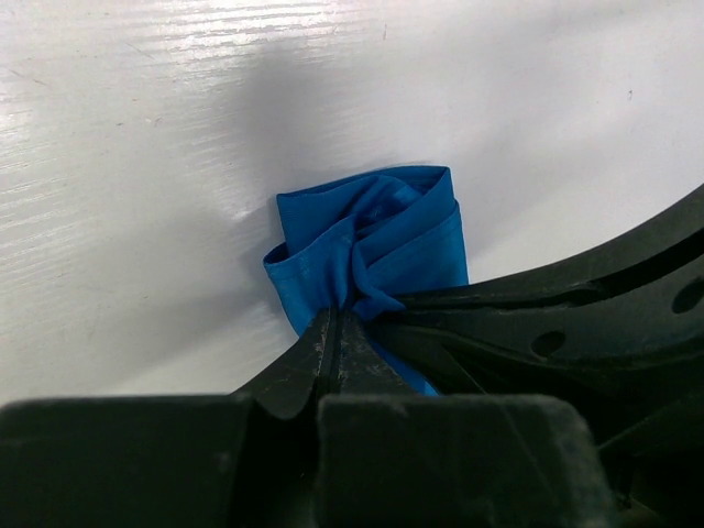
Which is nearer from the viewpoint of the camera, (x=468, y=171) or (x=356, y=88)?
(x=356, y=88)

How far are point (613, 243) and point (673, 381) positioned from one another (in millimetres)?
41

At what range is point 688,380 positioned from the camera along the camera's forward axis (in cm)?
7.8

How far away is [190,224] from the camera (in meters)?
0.144

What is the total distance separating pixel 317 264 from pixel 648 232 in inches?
3.77

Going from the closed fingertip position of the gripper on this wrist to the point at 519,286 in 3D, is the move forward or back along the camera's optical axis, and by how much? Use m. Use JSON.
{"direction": "back", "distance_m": 0.024}

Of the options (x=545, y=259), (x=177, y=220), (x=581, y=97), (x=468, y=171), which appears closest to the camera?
(x=177, y=220)

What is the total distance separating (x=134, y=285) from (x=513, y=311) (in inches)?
4.67

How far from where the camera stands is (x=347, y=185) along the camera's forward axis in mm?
158

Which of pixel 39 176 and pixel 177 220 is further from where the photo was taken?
pixel 177 220

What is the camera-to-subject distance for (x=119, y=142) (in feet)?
0.413

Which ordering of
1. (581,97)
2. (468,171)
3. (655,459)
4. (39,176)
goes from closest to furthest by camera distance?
(655,459) < (39,176) < (468,171) < (581,97)

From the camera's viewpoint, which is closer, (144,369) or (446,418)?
(446,418)

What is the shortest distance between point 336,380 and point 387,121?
11.7cm

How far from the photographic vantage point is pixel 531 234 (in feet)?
0.778

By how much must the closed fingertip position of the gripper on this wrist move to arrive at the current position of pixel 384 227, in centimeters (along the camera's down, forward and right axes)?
(-3.2, 0.7, 1.7)

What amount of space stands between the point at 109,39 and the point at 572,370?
0.146 meters

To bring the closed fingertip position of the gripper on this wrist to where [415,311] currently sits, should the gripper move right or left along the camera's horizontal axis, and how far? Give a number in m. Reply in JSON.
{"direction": "right", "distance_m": 0.027}

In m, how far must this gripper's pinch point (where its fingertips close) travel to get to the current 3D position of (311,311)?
0.010

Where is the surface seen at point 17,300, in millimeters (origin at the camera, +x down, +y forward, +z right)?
(9, 125, -100)

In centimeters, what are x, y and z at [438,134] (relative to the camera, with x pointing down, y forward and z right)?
(-5.8, 18.3, 3.5)

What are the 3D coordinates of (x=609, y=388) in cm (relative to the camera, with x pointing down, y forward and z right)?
(2.6, 9.2, 5.5)

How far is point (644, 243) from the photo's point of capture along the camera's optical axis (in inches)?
3.92

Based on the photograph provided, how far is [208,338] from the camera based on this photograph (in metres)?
0.160

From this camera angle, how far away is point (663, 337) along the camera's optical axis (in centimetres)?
7.7

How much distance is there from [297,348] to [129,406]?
0.236ft

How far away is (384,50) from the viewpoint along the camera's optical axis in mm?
159
